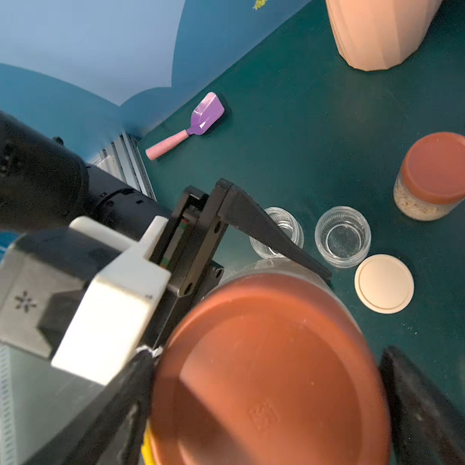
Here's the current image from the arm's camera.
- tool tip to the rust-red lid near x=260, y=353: 0.023 m
